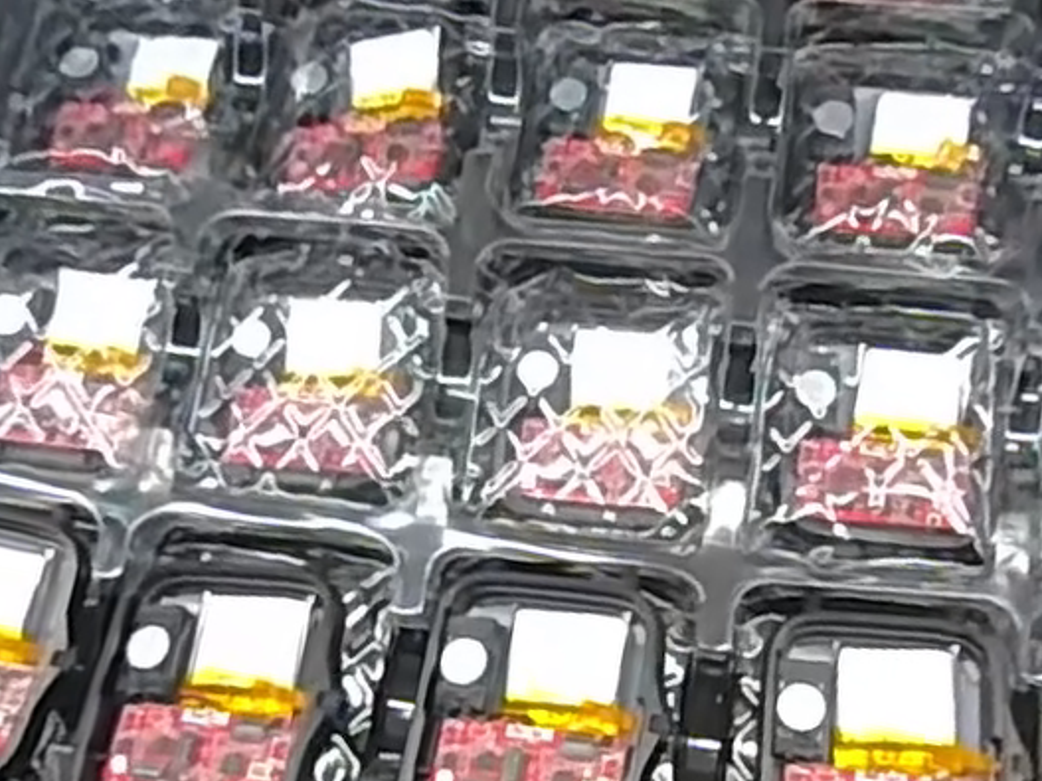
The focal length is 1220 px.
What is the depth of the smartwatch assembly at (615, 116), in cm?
23.3
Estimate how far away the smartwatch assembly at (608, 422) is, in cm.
21.6
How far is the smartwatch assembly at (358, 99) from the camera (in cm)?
23.5
